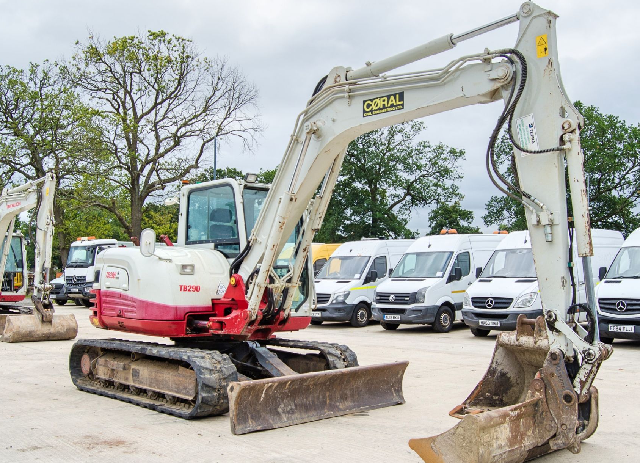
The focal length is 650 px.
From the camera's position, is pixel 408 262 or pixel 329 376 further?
pixel 408 262

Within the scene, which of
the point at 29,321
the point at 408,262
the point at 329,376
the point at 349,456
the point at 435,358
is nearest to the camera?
the point at 349,456

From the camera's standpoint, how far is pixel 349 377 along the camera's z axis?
24.0ft

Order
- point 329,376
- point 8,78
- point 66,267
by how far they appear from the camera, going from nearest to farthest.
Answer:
point 329,376, point 66,267, point 8,78

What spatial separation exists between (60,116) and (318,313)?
22132mm

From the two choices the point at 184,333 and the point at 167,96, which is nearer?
the point at 184,333

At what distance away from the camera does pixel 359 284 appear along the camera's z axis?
62.2ft

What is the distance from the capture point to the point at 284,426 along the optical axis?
663 cm

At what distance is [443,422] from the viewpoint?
675cm

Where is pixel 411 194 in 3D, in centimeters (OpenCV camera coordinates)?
(593, -239, 4236)

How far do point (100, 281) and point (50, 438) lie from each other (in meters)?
2.88

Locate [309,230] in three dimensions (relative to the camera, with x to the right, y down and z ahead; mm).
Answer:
(-133, -9, 8051)

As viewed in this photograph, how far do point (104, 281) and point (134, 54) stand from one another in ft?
88.2

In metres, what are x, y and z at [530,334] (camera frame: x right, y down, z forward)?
(2.03, 0.99, 6.24)

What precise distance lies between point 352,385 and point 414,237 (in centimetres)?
3474

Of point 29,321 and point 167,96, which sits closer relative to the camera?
point 29,321

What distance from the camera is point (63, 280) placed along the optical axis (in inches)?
1147

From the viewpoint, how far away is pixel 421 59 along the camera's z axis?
6484 millimetres

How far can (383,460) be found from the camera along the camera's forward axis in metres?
5.46

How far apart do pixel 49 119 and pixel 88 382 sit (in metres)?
28.2

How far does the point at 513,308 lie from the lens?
47.0 feet

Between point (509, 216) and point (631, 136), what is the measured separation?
28.9ft

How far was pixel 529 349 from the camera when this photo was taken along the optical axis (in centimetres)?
622
